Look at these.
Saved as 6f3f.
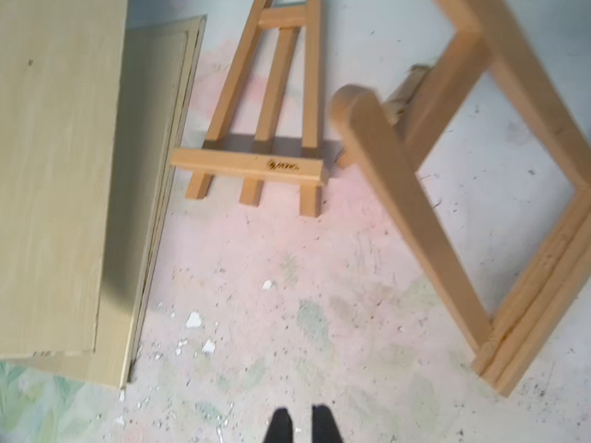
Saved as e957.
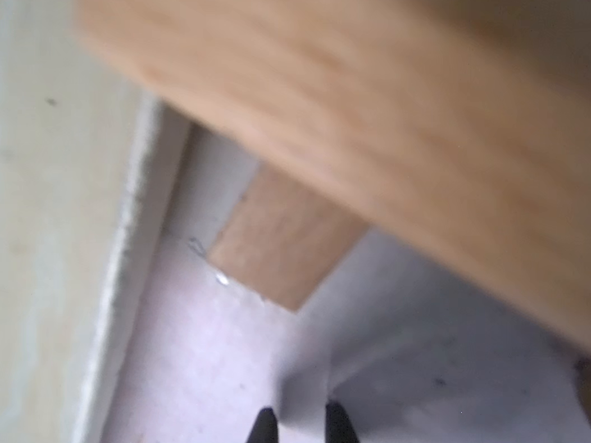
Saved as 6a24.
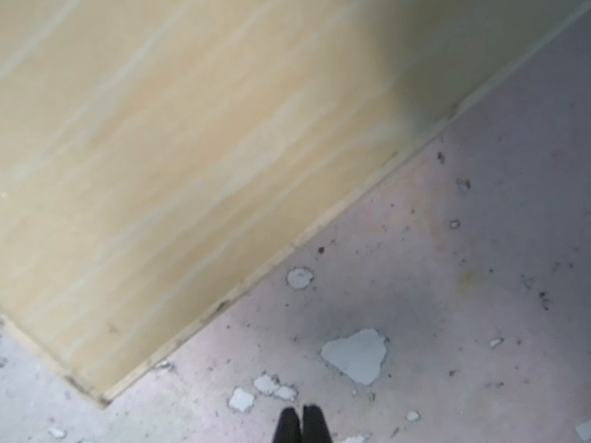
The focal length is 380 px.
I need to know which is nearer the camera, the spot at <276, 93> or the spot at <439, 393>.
the spot at <276, 93>

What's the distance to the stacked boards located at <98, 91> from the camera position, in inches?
3.2 in

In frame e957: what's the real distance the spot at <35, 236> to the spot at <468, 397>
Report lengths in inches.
3.8 in

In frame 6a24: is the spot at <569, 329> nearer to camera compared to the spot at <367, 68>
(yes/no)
no

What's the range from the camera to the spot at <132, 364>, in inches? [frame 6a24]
4.1 in

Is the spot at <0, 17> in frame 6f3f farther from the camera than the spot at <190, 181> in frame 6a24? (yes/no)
yes

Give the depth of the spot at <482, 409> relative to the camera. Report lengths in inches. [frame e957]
3.3 in

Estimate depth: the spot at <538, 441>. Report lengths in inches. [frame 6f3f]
12.3 in

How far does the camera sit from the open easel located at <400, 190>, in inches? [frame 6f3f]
7.3 in

